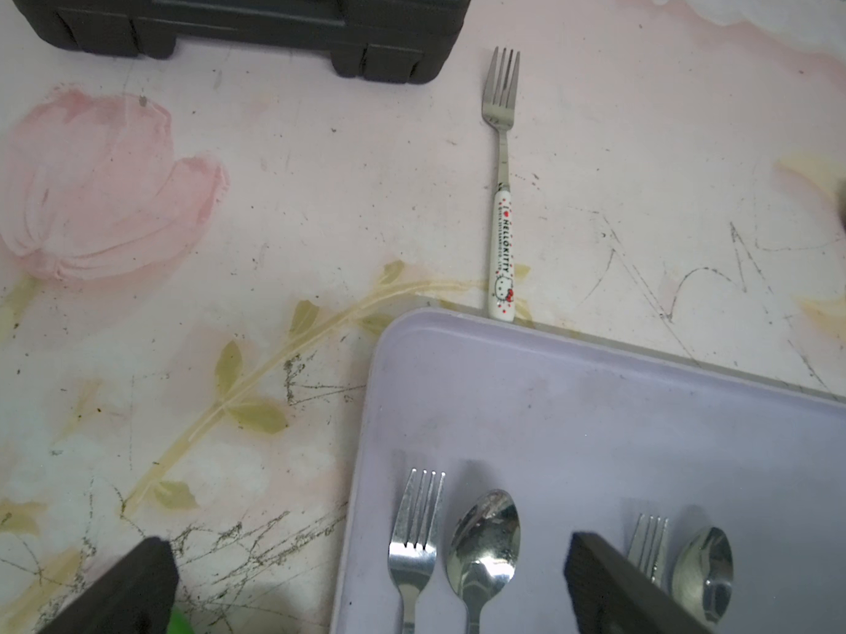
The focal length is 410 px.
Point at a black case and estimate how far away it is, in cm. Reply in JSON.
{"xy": [380, 15], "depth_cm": 22.0}
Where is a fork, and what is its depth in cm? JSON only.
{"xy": [498, 99], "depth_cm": 28.8}
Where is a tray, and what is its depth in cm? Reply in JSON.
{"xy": [605, 435], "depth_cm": 24.0}
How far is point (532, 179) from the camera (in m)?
0.28
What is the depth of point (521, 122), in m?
0.29
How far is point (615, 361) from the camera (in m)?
0.25
